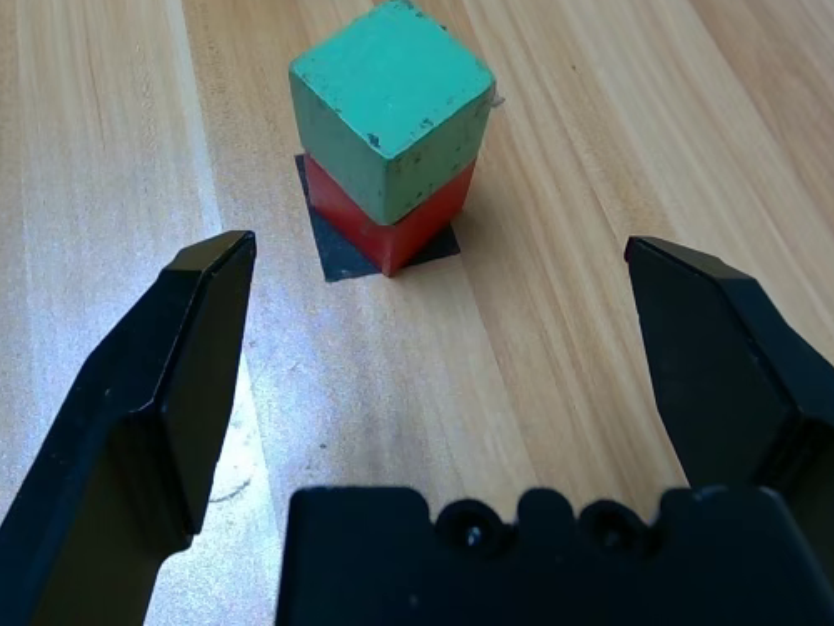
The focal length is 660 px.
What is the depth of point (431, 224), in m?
0.225
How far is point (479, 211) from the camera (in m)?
0.243
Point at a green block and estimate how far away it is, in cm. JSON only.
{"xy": [391, 99], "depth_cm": 17.3}
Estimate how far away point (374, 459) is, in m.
0.201
